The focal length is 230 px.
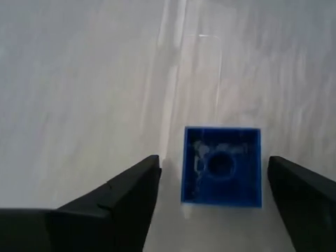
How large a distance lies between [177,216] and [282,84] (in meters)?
0.09

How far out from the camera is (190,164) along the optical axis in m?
0.10

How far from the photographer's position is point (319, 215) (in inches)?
2.52

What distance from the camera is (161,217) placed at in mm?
114

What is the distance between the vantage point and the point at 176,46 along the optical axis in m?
0.13

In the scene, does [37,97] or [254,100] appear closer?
[254,100]

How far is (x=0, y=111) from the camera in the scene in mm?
148

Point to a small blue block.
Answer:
(222, 167)

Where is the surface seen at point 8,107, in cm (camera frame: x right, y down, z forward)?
(-9.8, -1.1, 14.8)

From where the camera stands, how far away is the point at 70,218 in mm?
46

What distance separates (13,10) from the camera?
16.6 centimetres

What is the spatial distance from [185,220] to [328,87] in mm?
100

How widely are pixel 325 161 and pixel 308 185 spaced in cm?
4.6

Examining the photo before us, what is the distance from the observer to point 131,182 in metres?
0.08

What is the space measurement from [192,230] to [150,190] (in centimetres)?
3.6

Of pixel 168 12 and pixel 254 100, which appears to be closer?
pixel 254 100

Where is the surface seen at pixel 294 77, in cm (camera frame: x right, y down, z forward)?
(6.7, -2.6, 11.5)

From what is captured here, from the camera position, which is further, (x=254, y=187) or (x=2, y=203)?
(x=2, y=203)
